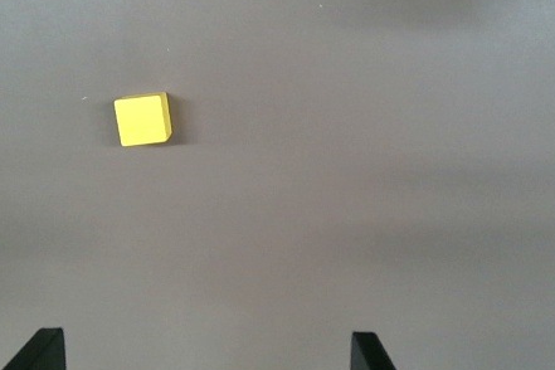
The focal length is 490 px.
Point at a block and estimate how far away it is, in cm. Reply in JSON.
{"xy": [144, 120], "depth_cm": 51.8}
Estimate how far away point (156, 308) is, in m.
0.618
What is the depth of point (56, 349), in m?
0.142
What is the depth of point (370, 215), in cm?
58.5
